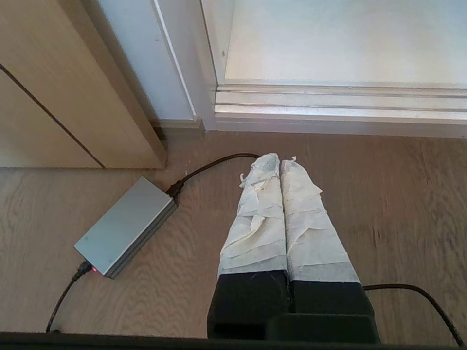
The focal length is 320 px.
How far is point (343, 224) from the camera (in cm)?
73.2
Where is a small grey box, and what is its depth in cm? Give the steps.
Position in the image: (117, 236)
Opposite edges: (91, 264), (161, 191)
Span in pixels = sqrt((161 - 91)^2 + (264 - 191)^2) = 101 px
Actual span ≈ 20.7 cm
Distance from the camera = focal length * actual span / span in pixels = 320 * 20.7 / 101 = 65.6 cm
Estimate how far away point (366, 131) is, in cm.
82.3
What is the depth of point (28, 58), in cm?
45.6
